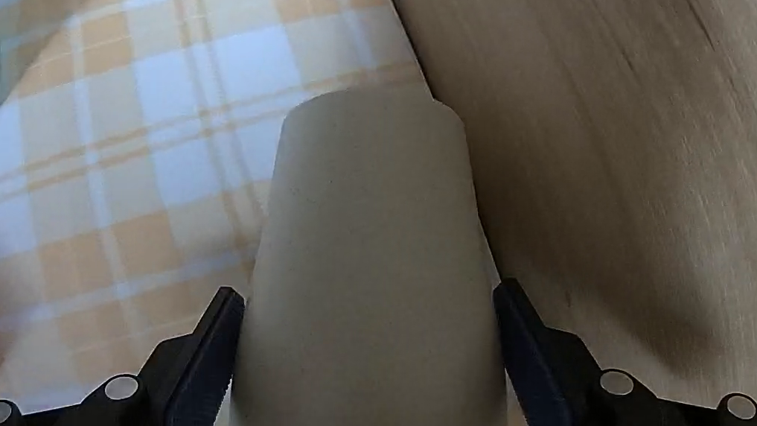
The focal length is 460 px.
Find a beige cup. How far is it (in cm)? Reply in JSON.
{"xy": [371, 322], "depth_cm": 8.3}
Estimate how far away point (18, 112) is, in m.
0.125
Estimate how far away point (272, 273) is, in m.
0.096
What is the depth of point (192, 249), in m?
0.132
